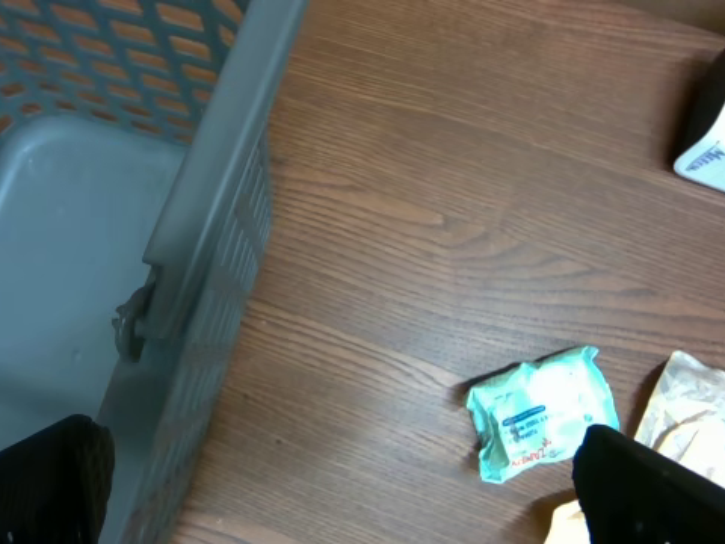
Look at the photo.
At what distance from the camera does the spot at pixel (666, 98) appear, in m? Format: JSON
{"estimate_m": 0.449}
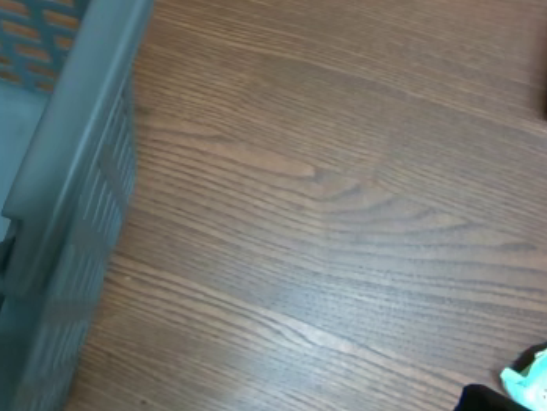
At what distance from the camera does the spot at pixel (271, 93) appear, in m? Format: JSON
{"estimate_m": 0.436}
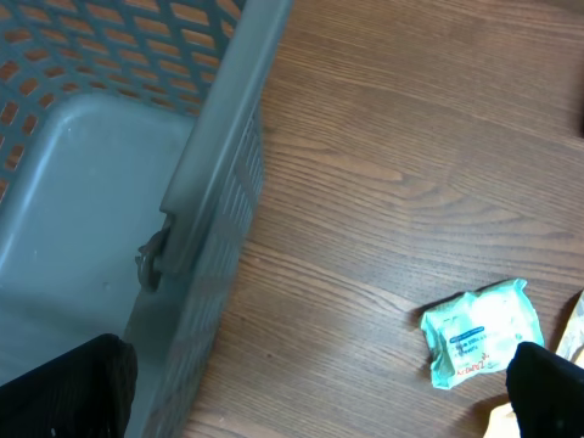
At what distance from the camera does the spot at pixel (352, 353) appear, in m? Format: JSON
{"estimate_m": 0.383}
